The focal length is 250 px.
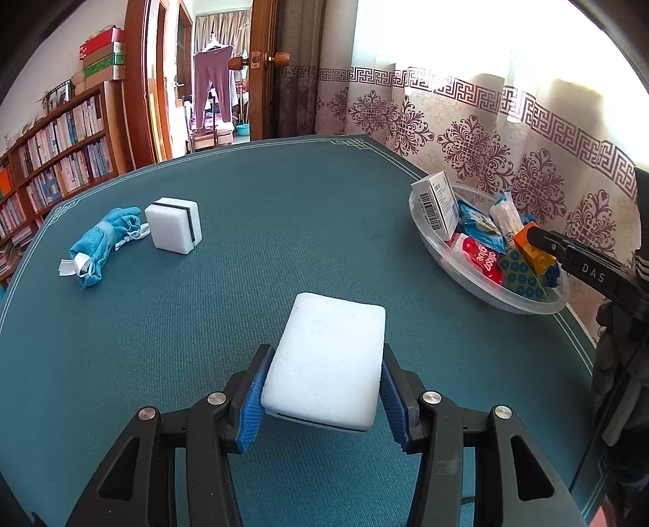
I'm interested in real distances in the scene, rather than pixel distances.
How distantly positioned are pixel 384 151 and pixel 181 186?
38.9 cm

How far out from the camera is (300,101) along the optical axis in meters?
0.78

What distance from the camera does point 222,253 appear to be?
0.715 feet

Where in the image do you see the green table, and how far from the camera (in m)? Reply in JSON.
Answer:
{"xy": [284, 243], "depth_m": 0.233}

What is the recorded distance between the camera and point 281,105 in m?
0.80

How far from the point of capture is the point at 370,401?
0.09m

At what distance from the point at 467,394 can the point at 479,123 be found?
0.49 m

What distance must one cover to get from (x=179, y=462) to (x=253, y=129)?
76.8 cm

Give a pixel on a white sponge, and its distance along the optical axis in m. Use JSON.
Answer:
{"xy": [329, 357], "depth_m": 0.100}

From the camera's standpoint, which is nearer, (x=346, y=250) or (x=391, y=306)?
(x=391, y=306)

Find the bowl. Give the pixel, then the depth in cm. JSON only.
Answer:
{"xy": [467, 272], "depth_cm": 18.1}

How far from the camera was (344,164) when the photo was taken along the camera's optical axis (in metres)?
0.38

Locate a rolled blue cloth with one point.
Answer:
(102, 243)

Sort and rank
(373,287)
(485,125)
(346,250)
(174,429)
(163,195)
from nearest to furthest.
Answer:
(174,429), (373,287), (346,250), (163,195), (485,125)

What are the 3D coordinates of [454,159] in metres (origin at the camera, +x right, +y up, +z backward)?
(0.272, 0.269, -0.432)

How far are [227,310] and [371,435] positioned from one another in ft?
0.44

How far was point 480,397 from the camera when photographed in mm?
143

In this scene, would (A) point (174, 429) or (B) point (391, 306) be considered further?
(B) point (391, 306)

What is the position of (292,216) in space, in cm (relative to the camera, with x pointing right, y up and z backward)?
(-3.8, 7.6, -26.6)

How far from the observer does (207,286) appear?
0.626 feet

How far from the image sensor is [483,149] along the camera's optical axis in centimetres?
36.8
